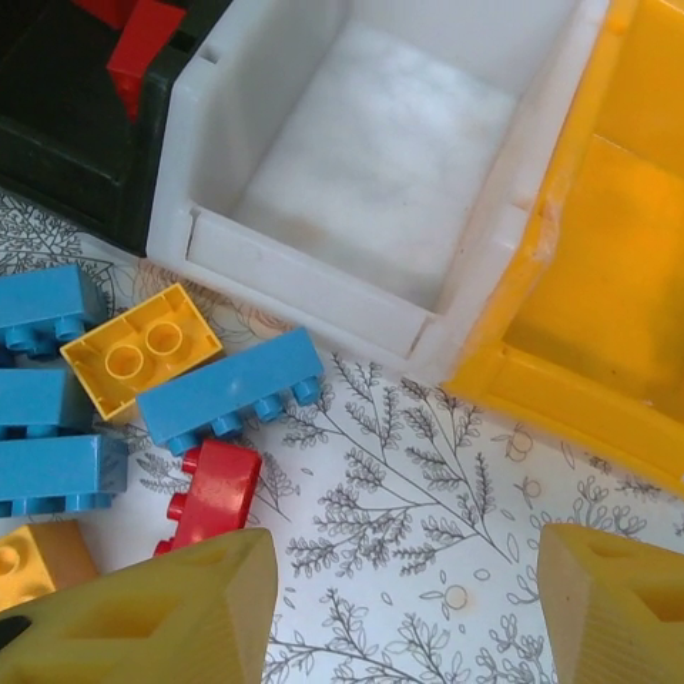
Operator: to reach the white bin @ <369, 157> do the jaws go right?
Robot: No.
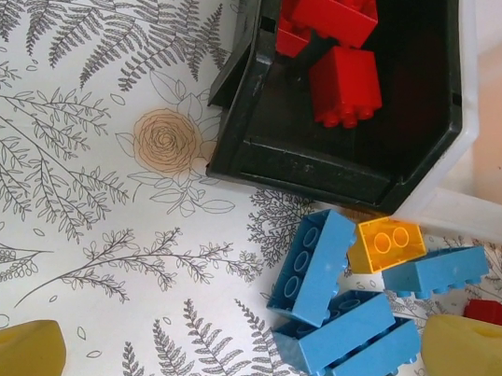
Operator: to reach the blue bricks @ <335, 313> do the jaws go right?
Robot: Yes.
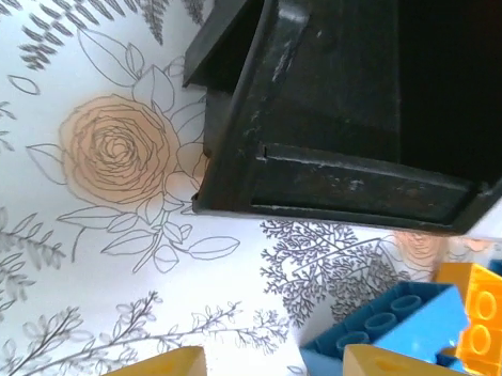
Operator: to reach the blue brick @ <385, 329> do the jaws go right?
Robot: Yes.
